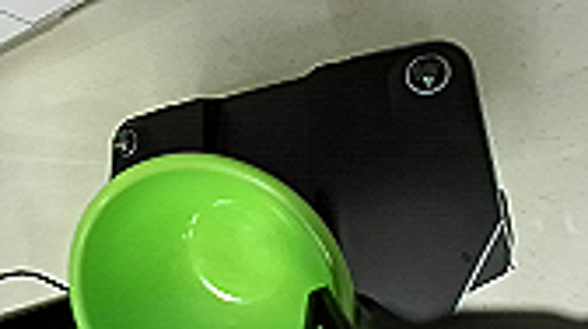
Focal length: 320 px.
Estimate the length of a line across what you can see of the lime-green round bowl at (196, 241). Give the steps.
Actual size ≈ 12.7 cm
Endpoints: (75, 241), (330, 241)
Apparent size = 330 − 75 = 255 px
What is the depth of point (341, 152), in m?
0.43
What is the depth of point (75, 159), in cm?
110.0
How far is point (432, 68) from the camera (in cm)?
40.5
